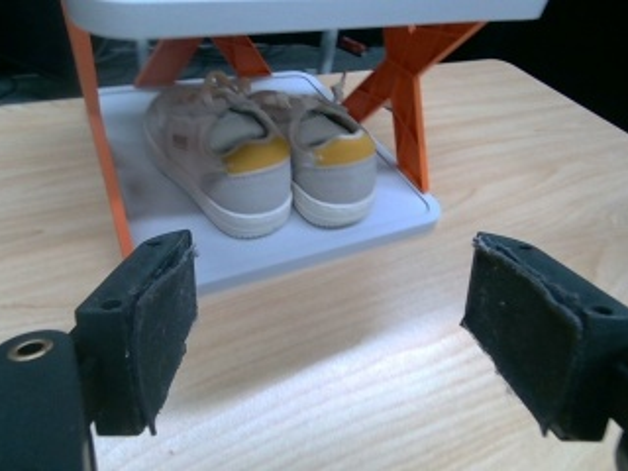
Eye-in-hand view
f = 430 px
Please tell me the depth of pixel [524, 148] as seen from the camera. Tell me briefly.
=> Pixel [524, 148] sits about 465mm away.
Compare pixel [332, 289] with pixel [6, 377]: which one is closer to the camera? Tell me briefly.
=> Pixel [6, 377], I think.
I'd like the distance from the camera to pixel [97, 401]. Tell me briefly.
=> Somewhere near 66mm.
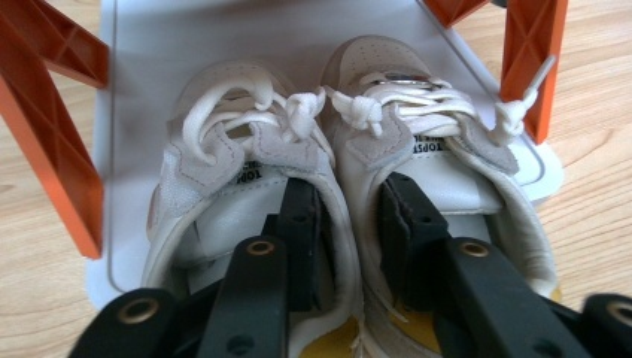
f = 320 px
Please tell me the depth of pixel [60, 330] as seen from the camera. Tell me briefly.
=> Pixel [60, 330] sits about 138mm away.
Compare pixel [397, 70] with pixel [173, 164]: which one is closer to the camera? Tell me briefly.
=> Pixel [173, 164], I think.
I'd like the distance from the camera to pixel [67, 299]. Tell me briefly.
=> Somewhere near 145mm.
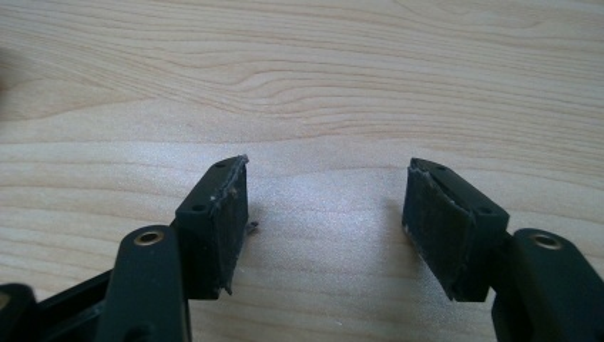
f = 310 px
Please tell me the depth of pixel [173, 57] as seen from the camera. Tell me briefly.
=> Pixel [173, 57] sits about 145mm away.
Compare pixel [440, 57] with pixel [178, 178]: which one is closer to the camera? Tell me briefly.
=> Pixel [178, 178], I think.
I'd like the distance from the camera to pixel [455, 177]. Tell me briefly.
=> Somewhere near 78mm.
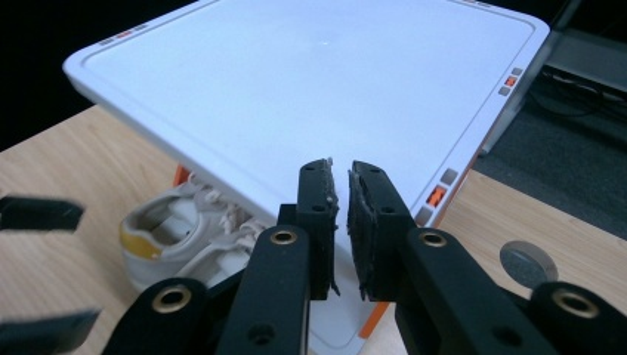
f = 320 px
Please tell me the depth of pixel [419, 70] as seen from the camera. Tell me briefly.
=> Pixel [419, 70] sits about 203mm away.
Compare pixel [584, 116] with pixel [119, 86]: which one is closer to the camera? Tell me briefly.
=> Pixel [119, 86], I think.
I'd like the distance from the camera to pixel [68, 45]. Tell me briefly.
=> Somewhere near 790mm.
